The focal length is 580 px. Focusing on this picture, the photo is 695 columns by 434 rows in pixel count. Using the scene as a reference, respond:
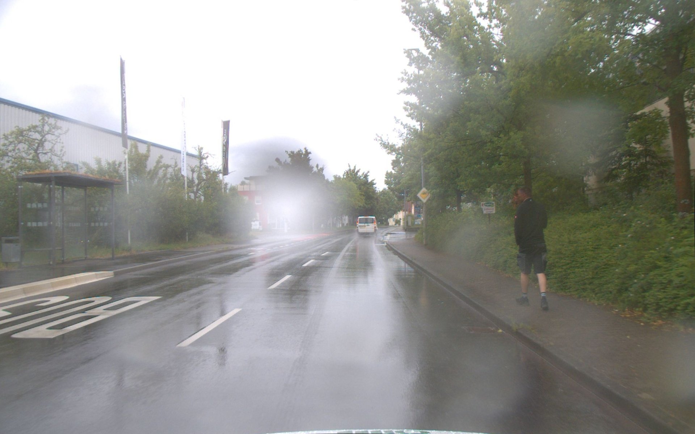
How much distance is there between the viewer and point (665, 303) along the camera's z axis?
308 inches

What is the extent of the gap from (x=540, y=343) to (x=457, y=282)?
5.90 meters

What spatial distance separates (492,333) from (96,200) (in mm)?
16973

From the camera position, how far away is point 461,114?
61.2ft

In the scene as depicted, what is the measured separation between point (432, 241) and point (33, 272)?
17.5m

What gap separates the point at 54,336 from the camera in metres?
7.67

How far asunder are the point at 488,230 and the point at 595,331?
12149 millimetres

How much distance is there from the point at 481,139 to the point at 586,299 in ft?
33.9

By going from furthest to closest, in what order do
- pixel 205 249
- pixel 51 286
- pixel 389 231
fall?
pixel 389 231 > pixel 205 249 > pixel 51 286

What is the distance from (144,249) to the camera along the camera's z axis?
2424cm

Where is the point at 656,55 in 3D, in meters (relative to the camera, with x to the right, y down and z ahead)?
(4.53, -2.25, 8.74)

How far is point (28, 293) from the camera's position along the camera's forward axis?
11.6m

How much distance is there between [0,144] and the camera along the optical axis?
23067 mm

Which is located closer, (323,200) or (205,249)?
(205,249)

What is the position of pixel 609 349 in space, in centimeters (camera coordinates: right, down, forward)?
(276, 139, 627)

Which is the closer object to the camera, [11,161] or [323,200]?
[11,161]

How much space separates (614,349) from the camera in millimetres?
6268

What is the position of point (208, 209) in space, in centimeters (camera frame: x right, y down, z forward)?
(-810, -21, 3269)

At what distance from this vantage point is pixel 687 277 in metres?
7.26

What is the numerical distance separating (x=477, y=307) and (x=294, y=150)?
199 feet

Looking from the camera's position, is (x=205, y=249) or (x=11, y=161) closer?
(x=11, y=161)

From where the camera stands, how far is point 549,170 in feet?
65.1

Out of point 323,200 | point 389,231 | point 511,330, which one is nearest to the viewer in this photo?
point 511,330
